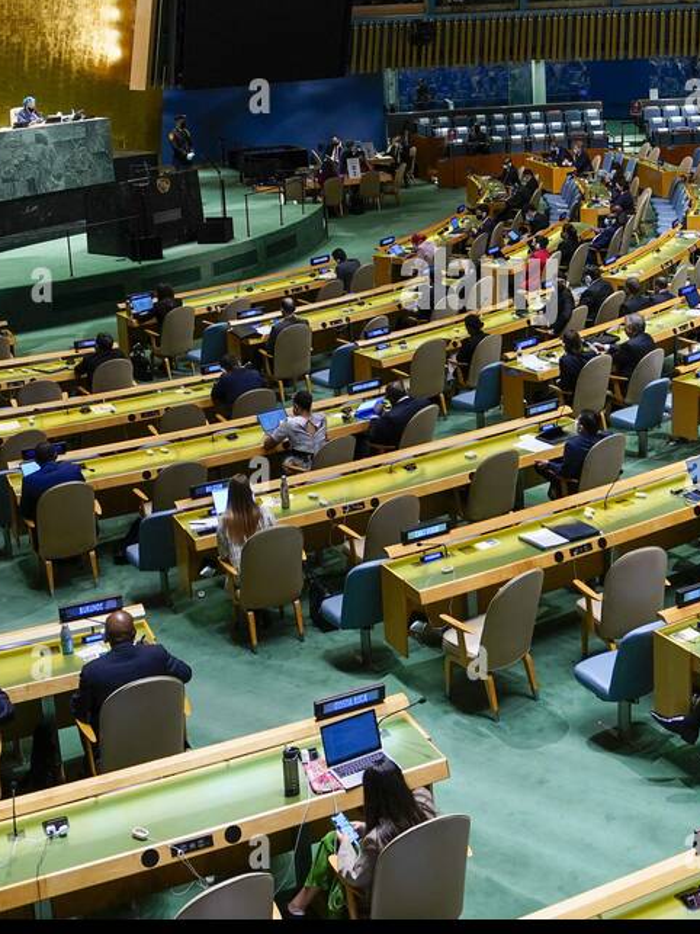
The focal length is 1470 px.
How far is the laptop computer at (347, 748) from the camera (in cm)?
613.3
